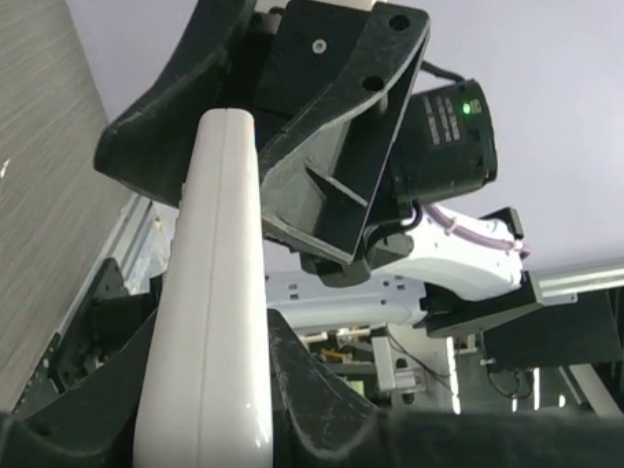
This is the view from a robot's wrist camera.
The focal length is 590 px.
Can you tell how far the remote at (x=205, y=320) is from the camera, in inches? 3.2 inches
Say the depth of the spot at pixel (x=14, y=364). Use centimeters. 44.8 centimeters
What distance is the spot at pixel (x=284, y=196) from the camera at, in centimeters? 18.8 centimeters
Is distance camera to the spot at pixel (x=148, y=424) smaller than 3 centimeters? no
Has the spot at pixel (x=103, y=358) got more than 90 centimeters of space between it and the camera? no
